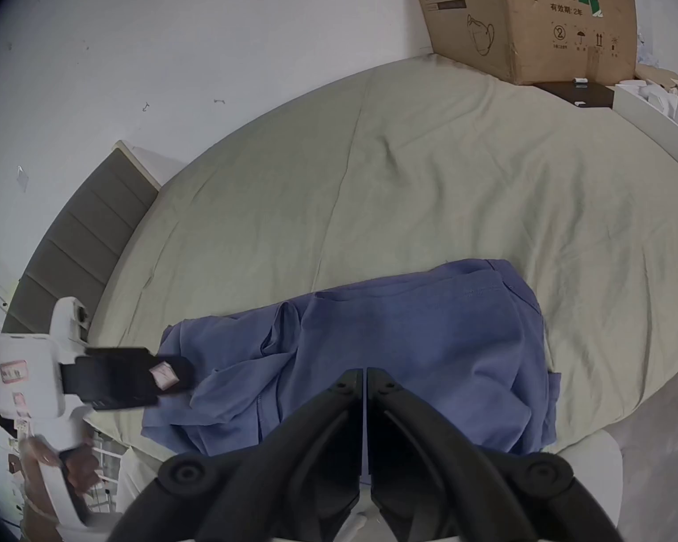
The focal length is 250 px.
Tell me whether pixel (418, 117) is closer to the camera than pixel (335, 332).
No

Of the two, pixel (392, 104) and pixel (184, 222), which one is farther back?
pixel (184, 222)

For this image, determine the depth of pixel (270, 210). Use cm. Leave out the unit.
39.1

